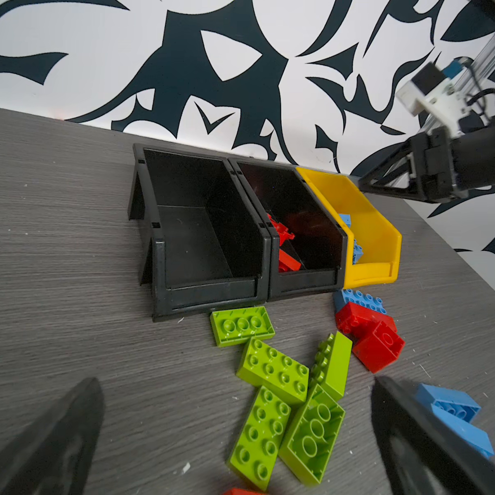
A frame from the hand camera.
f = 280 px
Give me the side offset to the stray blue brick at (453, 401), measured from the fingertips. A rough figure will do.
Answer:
Looks like 23 cm to the right.
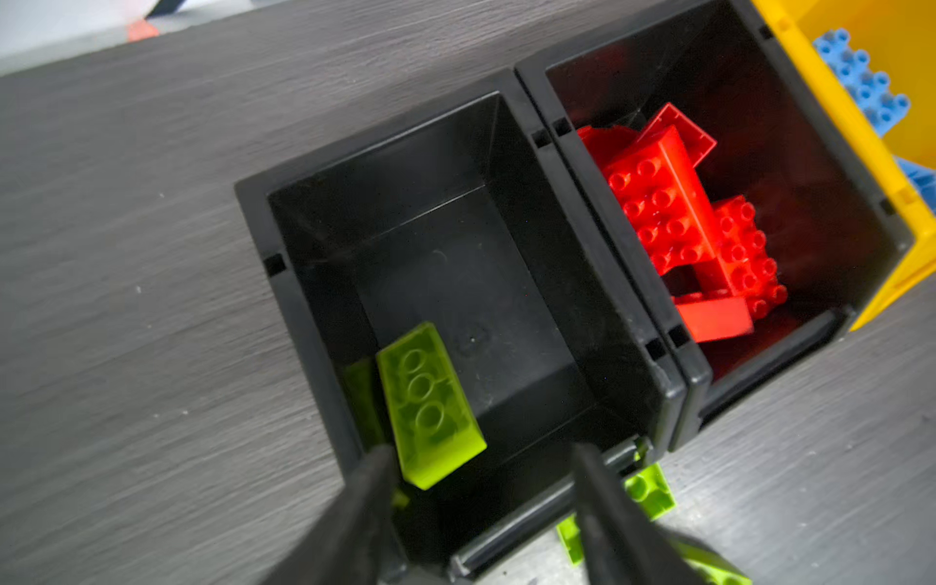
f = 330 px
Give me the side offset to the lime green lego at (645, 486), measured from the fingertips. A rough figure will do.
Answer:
Looks like 9 cm to the right.
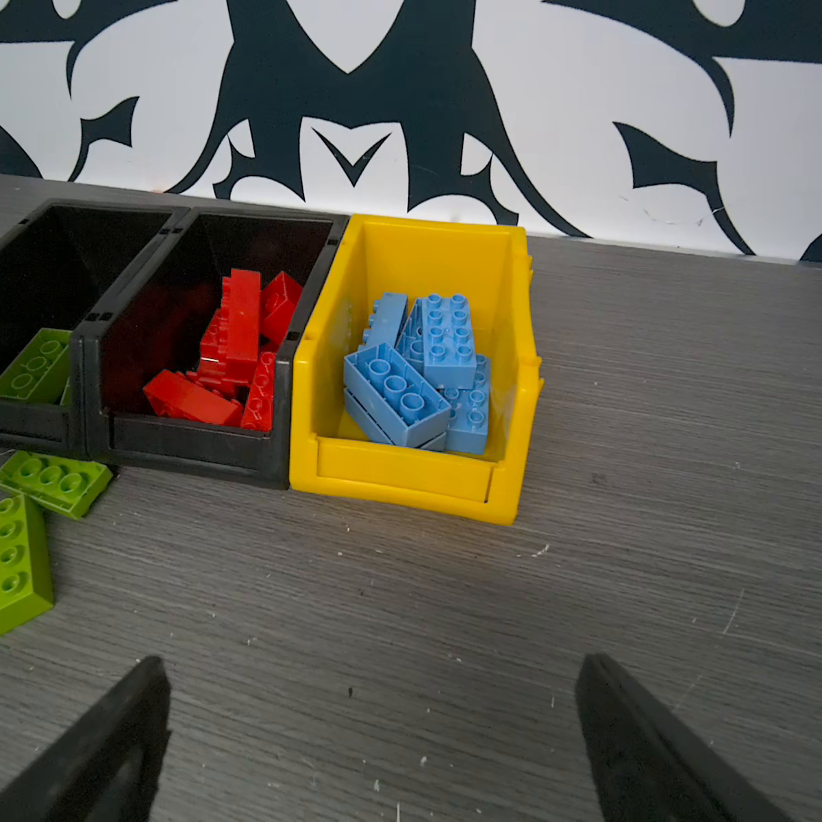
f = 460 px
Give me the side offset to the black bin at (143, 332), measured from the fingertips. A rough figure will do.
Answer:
Looks like 14 cm to the left.
